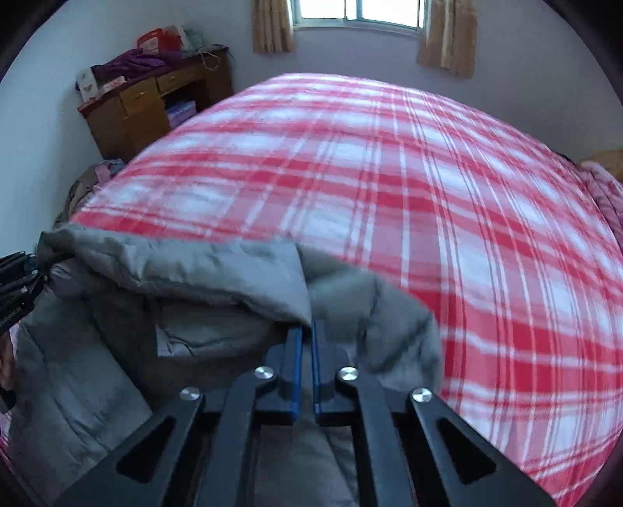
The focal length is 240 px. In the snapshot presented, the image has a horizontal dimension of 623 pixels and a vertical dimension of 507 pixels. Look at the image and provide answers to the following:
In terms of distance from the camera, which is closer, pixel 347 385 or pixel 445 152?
pixel 347 385

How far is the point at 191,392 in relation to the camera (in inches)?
2.61

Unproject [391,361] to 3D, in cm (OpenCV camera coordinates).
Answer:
(5.7, 6.1, 14.0)

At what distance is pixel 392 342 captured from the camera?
0.144 meters

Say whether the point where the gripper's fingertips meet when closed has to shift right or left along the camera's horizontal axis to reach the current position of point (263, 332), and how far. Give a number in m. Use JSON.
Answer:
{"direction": "left", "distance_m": 0.024}

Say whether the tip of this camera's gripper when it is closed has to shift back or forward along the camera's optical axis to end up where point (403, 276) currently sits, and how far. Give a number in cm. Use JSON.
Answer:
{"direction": "forward", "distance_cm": 7.4}

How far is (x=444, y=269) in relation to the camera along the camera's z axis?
0.203 m

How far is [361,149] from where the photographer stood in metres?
0.339

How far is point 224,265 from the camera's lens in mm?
136

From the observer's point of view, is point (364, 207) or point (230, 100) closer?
point (364, 207)

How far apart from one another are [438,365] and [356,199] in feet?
0.653

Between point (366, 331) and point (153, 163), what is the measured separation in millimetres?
462

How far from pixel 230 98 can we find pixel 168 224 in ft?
2.048

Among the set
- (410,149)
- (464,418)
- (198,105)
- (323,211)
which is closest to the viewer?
(464,418)

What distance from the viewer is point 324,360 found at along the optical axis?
8.7cm

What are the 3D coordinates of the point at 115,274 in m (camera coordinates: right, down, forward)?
(-0.134, 0.005, 0.131)

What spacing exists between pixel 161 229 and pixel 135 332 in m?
0.147

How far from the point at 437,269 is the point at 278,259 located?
15.3cm

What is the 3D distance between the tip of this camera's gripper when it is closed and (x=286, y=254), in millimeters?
58

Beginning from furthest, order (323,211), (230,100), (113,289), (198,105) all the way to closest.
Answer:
(198,105) > (230,100) > (323,211) > (113,289)

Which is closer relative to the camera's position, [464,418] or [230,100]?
[464,418]

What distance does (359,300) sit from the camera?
0.158 m

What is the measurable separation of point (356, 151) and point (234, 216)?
217 mm

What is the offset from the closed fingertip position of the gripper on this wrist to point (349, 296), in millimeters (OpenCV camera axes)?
(30, -17, 29)

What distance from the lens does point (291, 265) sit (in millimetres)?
156

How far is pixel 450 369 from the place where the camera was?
0.150 meters

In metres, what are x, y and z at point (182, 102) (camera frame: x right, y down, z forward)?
(-0.904, -1.217, 1.289)
